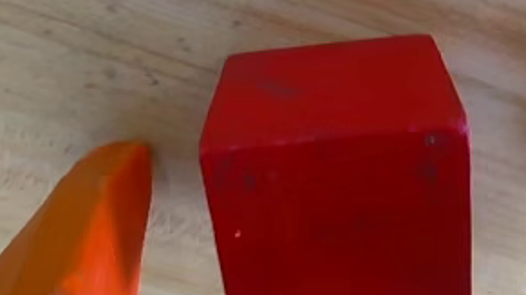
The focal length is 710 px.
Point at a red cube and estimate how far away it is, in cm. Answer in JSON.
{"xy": [338, 181], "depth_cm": 10.4}
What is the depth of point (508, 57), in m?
0.140
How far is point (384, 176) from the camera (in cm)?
10.4
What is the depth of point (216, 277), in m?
0.164
